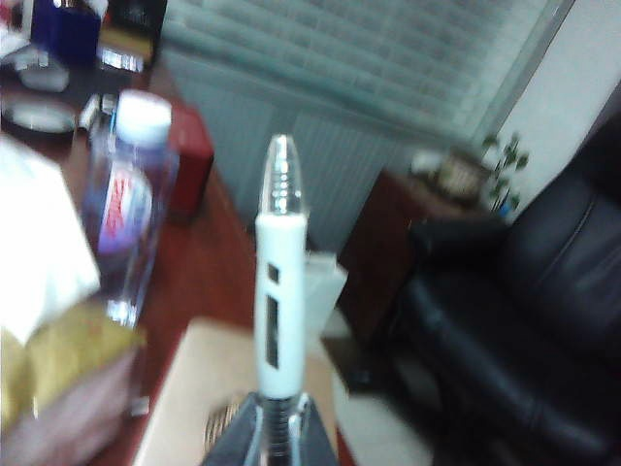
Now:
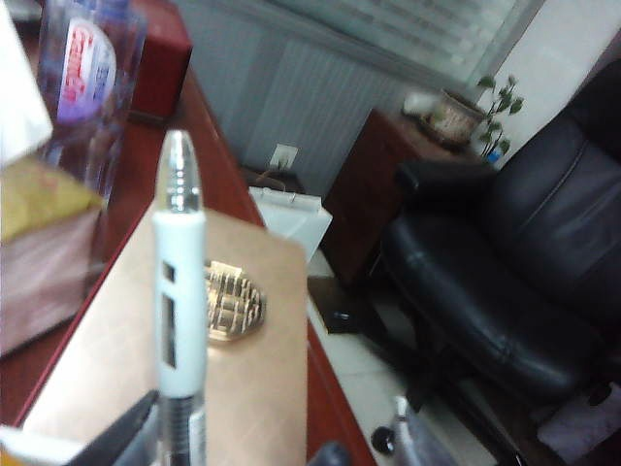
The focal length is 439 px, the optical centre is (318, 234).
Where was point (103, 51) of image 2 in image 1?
[141, 194]
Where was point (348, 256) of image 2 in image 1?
[366, 315]
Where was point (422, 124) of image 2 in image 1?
[430, 183]
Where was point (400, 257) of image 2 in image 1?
[418, 319]
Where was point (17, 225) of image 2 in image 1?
[71, 376]
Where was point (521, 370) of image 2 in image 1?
[552, 436]
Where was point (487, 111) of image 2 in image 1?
[493, 167]
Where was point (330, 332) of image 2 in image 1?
[352, 392]
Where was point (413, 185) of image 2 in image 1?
[427, 248]
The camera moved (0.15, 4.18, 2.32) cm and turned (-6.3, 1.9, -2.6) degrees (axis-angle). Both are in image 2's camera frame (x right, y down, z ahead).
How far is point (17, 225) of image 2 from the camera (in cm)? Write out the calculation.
In image 1: (71, 376)
Lens distortion: small
Without the rotation = (71, 376) rotated by (6.3, -1.9, 2.6) degrees = (54, 315)
Disparity in y = 315 - 225 = 90 px
Pixels from centre = 315 - 234 = 81 px
Depth = (focal length × move down - pixels from centre × move ahead) / disparity = (439 × 4.18 - 81 × 2.32) / 90 = (1835.02 - 187.92) / 90 = 1647.1 / 90 = 18.3 cm
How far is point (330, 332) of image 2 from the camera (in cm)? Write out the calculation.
In image 1: (352, 392)
Lens distortion: small
Without the rotation = (352, 392) rotated by (6.3, -1.9, 2.6) degrees = (331, 340)
Disparity in y = 340 - 332 = 8 px, too small to triangulate
Depth ≈ 143.7 cm
